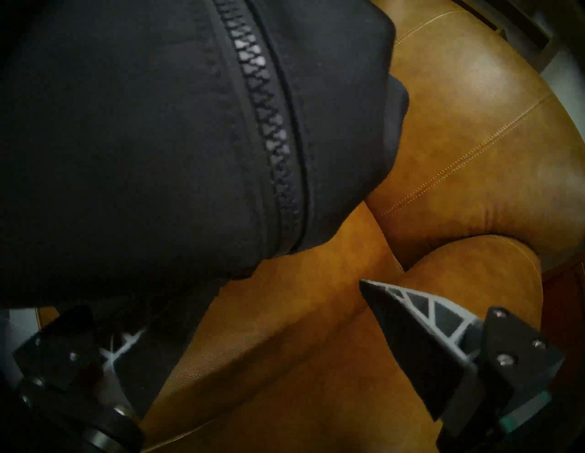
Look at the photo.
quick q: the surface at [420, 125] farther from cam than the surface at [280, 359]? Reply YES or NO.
YES
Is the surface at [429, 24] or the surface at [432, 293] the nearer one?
The surface at [432, 293] is in front.
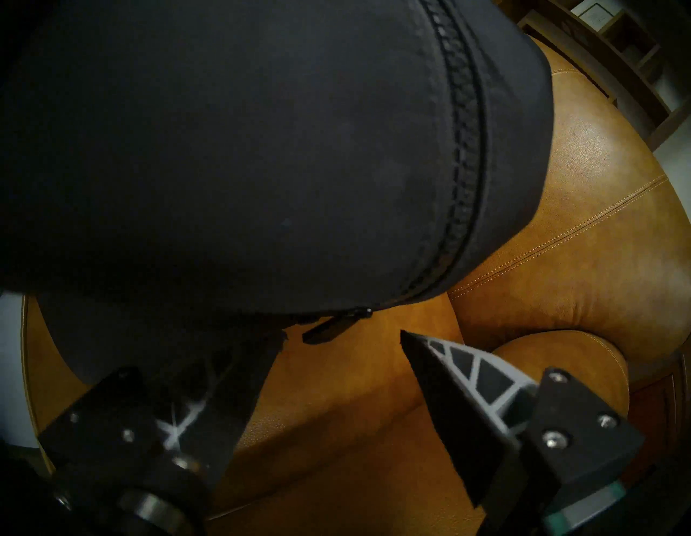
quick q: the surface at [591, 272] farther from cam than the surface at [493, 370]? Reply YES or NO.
YES
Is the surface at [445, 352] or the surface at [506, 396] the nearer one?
The surface at [506, 396] is in front.
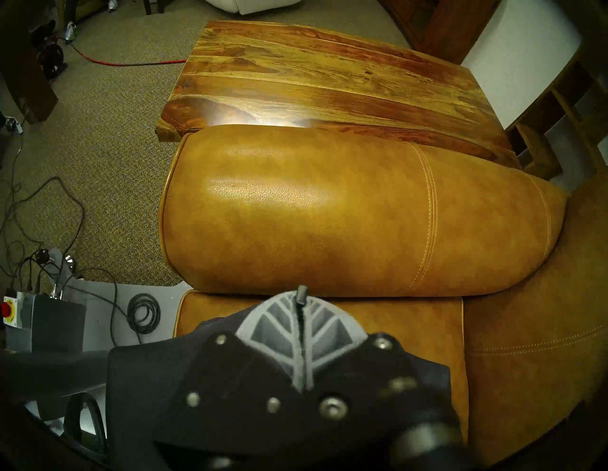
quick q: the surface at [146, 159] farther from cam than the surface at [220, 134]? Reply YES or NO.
YES
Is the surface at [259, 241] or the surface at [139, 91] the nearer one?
The surface at [259, 241] is in front.
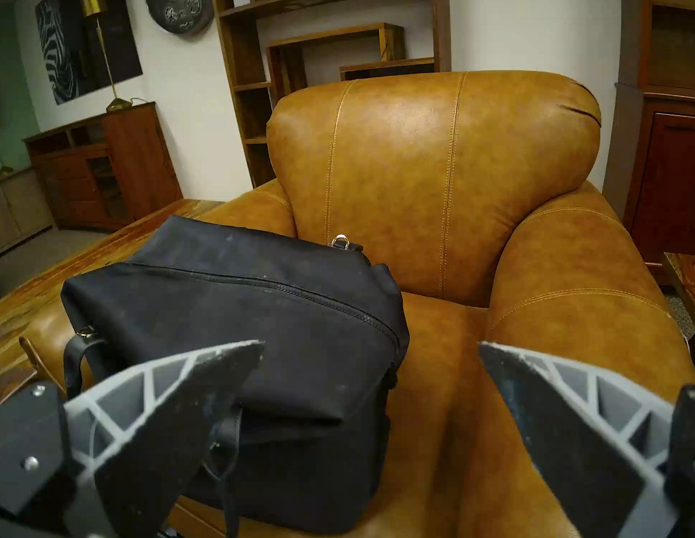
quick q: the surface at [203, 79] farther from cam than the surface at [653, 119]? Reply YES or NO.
YES
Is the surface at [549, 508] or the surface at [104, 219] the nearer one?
The surface at [549, 508] is in front.
